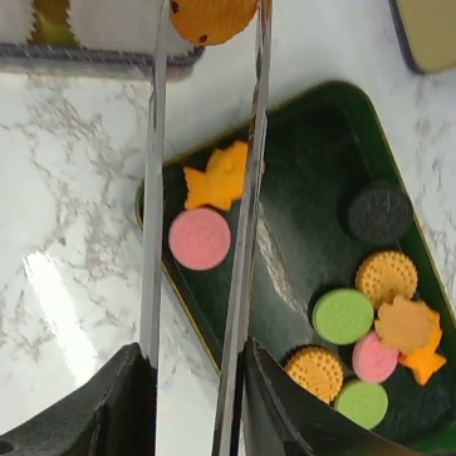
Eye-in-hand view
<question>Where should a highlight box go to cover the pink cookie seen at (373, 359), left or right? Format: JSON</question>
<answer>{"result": "right"}</answer>
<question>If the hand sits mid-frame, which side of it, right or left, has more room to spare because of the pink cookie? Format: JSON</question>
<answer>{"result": "left"}</answer>
